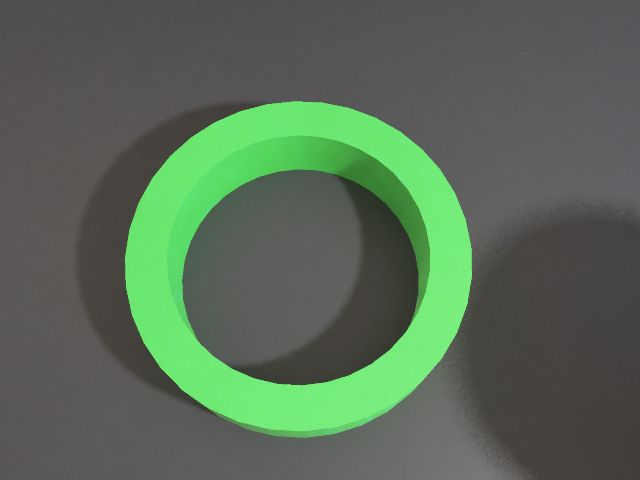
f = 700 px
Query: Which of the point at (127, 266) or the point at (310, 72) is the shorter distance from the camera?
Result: point at (127, 266)
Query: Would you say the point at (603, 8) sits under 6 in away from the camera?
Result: Nope
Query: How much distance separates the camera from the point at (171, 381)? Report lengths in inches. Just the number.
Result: 8.3
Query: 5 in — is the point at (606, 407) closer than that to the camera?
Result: Nope
